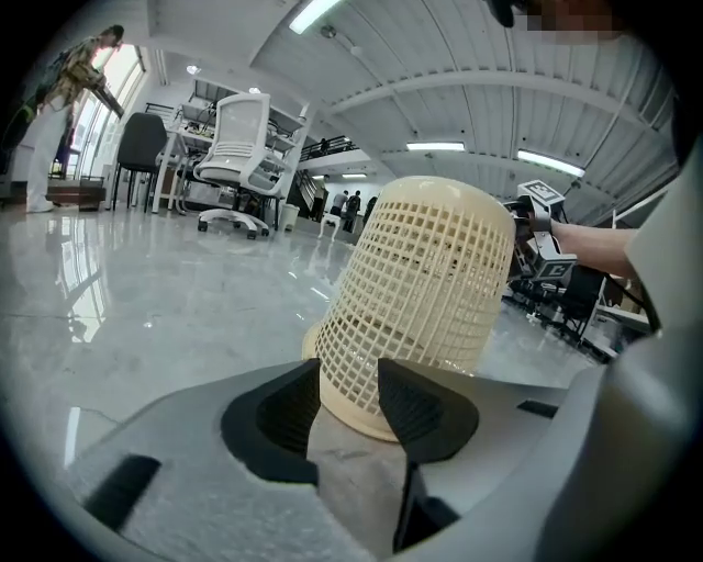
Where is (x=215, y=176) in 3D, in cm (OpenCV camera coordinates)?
(-78.2, -58.6, 71.7)

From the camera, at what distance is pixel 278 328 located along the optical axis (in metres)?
0.260

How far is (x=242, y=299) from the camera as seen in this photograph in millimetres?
305

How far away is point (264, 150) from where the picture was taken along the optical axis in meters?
0.742

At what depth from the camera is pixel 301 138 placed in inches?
97.29

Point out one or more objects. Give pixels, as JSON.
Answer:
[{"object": "basket", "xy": [430, 273]}, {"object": "white office chair", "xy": [243, 132]}]

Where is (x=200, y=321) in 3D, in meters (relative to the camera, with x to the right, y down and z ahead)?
(-0.231, 0.069, 0.200)

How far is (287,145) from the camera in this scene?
2257mm

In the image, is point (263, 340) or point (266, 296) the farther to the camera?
point (266, 296)

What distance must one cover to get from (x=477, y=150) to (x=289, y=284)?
14.605ft

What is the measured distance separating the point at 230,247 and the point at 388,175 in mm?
5679

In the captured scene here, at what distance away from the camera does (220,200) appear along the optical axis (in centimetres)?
217.3

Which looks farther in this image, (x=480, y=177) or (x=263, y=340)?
(x=480, y=177)

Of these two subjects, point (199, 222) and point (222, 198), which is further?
point (222, 198)

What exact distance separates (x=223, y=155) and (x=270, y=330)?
1158 millimetres

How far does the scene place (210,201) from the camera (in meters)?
1.922

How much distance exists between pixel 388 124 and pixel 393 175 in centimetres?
207.1

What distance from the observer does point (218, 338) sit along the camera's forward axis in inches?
7.33
